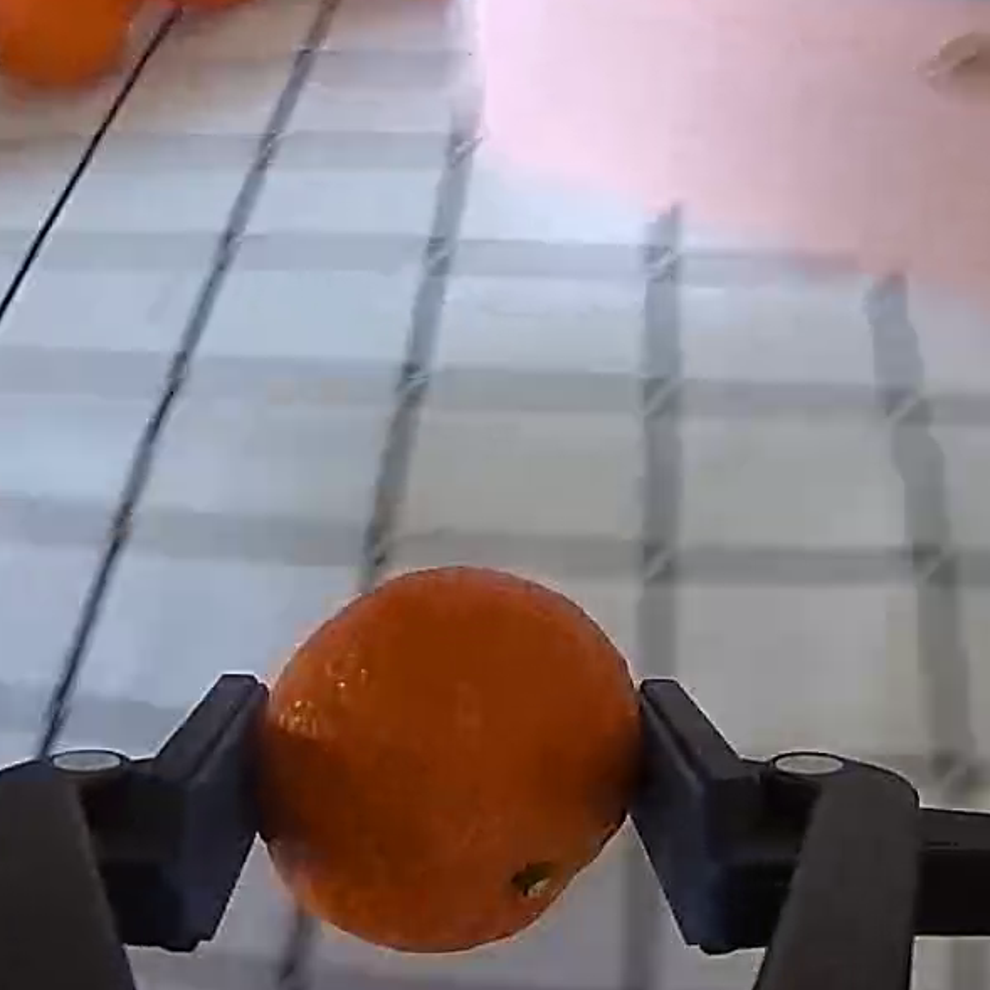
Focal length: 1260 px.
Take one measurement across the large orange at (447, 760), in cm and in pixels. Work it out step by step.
Physical size ≈ 3.8 cm
Edge pixels: (447, 568), (447, 950)
Apparent size = 950 - 568 = 382 px
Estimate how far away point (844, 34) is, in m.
0.221
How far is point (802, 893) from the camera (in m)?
0.074
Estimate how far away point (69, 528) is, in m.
0.218
